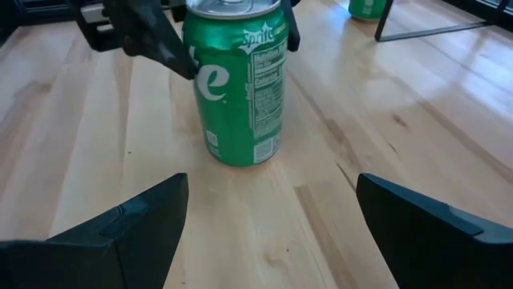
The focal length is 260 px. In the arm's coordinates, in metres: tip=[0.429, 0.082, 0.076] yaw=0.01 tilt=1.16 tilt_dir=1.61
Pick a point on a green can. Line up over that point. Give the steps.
Green can: pixel (236, 30)
Going straight down, the gripper lands at: (280, 263)
Offset right in the picture ~ -0.020 m
Offset up in the picture ~ 0.081 m
Picture right, in the arm's axes = (cos(yaw), sin(yaw)) = (cos(0.01), sin(0.01)) = (1.000, 0.010)
Picture up, in the arm's axes = (-sin(yaw), cos(yaw)) = (-0.010, 1.000)
Move = offset right * picture right + offset up * picture up = -0.020 * (1.000, 0.010) + 0.081 * (-0.010, 1.000) = (-0.021, 0.081) m
Target = tip + move = (0.429, 0.082) + (-0.021, 0.081) = (0.408, 0.163) m
Distance to move = sqrt((-0.021)**2 + 0.081**2) = 0.084 m
Lined up to begin with (within 0.02 m)? 0.084 >= 0.02, so no
